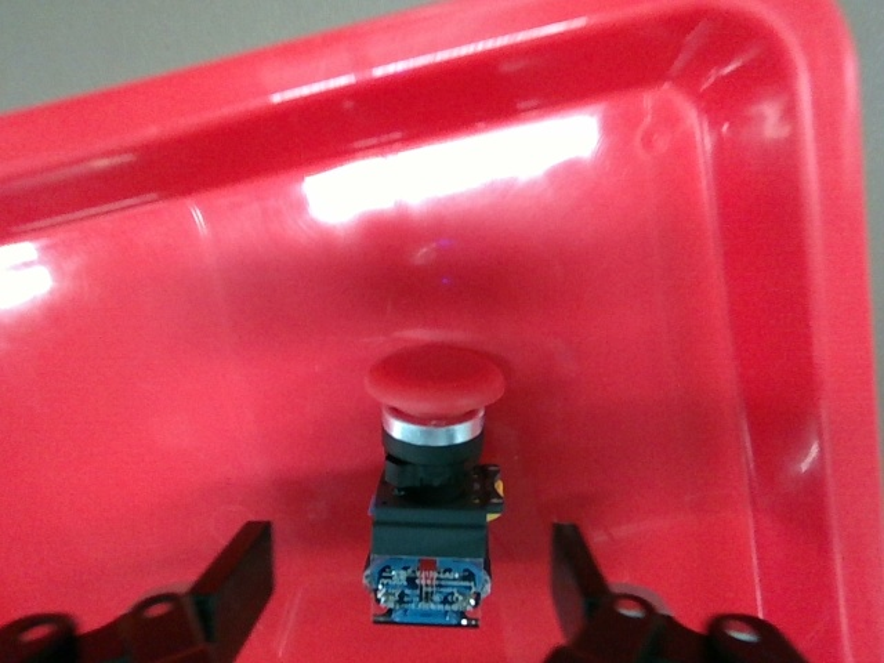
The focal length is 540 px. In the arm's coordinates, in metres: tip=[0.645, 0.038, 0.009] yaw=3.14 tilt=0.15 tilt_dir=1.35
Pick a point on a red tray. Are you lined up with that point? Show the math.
Red tray: pixel (605, 199)
Where the gripper would land: (412, 539)
Offset right in the picture ≈ 0.059 m
Offset up in the picture ≈ 0.100 m
Picture right, in the arm's axes = (cos(yaw), sin(yaw)) = (cos(3.14), sin(3.14)) = (-1.000, 0.002)
Picture up, in the arm's axes = (-sin(yaw), cos(yaw)) = (-0.002, -1.000)
Move = offset right * picture right + offset up * picture up = 0.059 * (-1.000, 0.002) + 0.100 * (-0.002, -1.000) = (-0.059, -0.100) m
New position = tip + move = (0.645, 0.038) + (-0.059, -0.100) = (0.586, -0.062) m
Distance to move = sqrt((-0.059)^2 + (-0.100)^2) = 0.116 m
Lined up (within 0.02 m)? 0.116 >= 0.02, so no
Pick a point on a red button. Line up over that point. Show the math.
Red button: pixel (434, 380)
Where the gripper would land: (412, 539)
Offset right in the picture ≈ 0.009 m
Offset up in the picture ≈ 0.052 m
Picture right, in the arm's axes = (cos(yaw), sin(yaw)) = (cos(3.14), sin(3.14)) = (-1.000, 0.002)
Picture up, in the arm's axes = (-sin(yaw), cos(yaw)) = (-0.002, -1.000)
Move = offset right * picture right + offset up * picture up = 0.009 * (-1.000, 0.002) + 0.052 * (-0.002, -1.000) = (-0.009, -0.052) m
New position = tip + move = (0.645, 0.038) + (-0.009, -0.052) = (0.636, -0.014) m
Distance to move = sqrt((-0.009)^2 + (-0.052)^2) = 0.053 m
Already lined up (within 0.02 m)? 0.053 >= 0.02, so no
